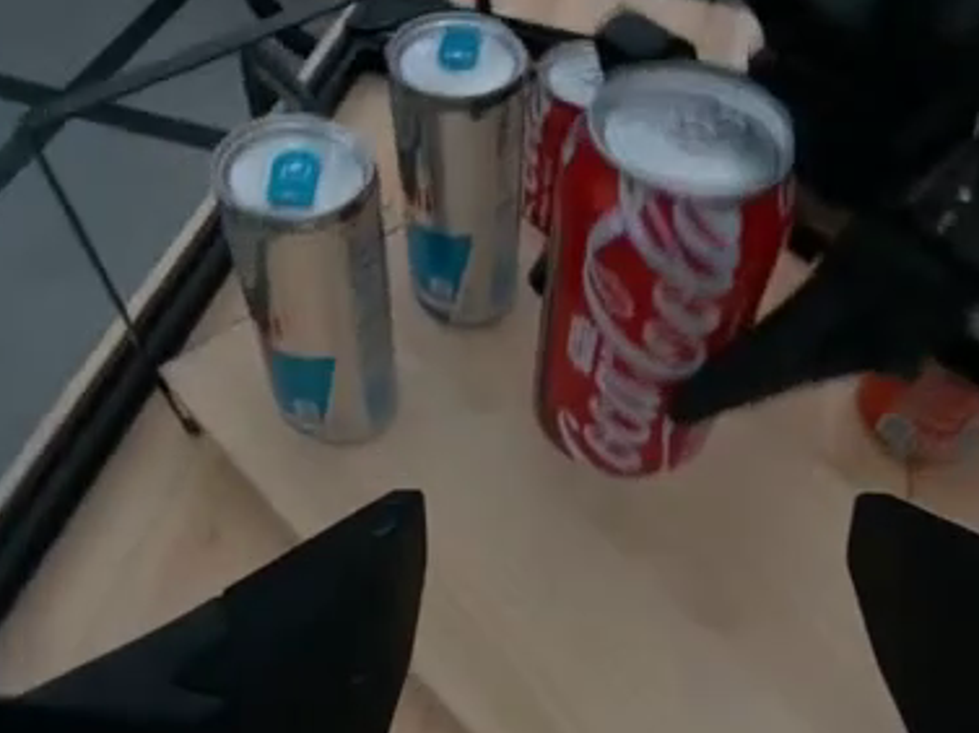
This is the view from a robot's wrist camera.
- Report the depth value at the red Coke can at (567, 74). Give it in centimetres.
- 40.8 centimetres
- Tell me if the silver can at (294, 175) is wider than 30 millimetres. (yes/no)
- Yes
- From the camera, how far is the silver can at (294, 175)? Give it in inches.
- 10.7 inches
